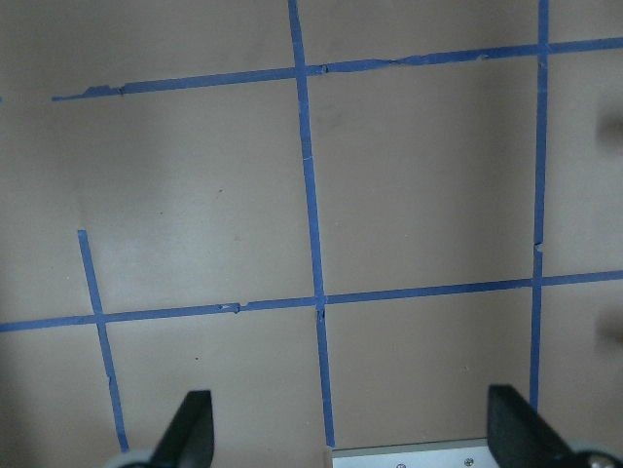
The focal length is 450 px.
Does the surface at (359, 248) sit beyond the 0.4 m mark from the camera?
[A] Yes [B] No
A

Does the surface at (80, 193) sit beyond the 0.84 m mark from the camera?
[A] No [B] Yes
A

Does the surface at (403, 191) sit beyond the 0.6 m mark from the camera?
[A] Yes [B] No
B

